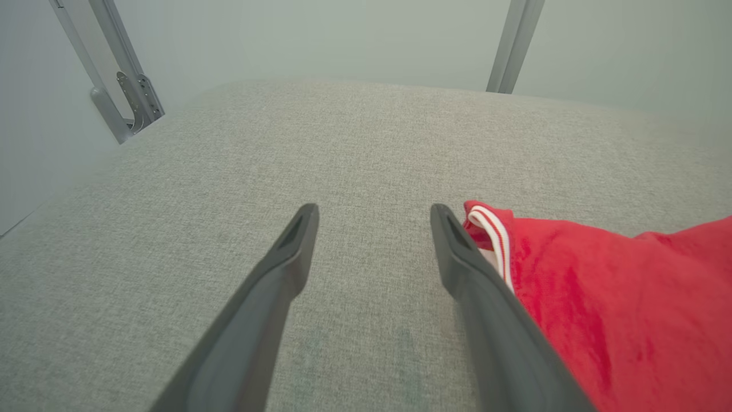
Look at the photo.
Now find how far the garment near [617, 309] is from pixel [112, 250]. approx. 12.0 inches
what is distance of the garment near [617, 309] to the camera approx. 5.1 inches
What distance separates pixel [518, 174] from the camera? approx. 9.5 inches
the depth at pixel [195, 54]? approx. 29.3 inches
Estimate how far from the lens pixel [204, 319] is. approx. 6.1 inches
